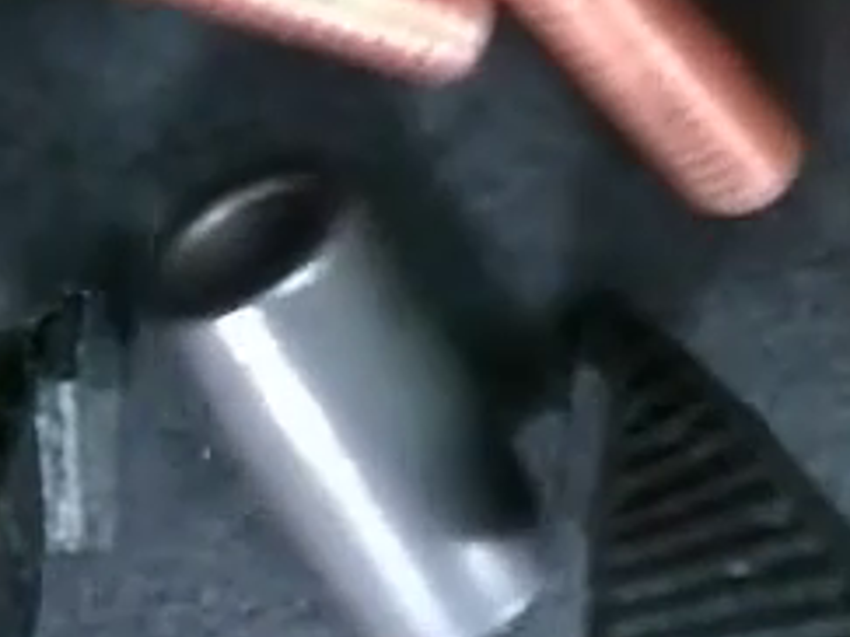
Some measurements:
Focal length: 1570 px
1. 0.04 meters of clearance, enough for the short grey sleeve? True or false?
True.
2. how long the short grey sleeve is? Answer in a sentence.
At its longest, the short grey sleeve measures roughly 0.043 meters.
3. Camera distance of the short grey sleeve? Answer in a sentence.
The short grey sleeve is at a depth of 0.122 meters.
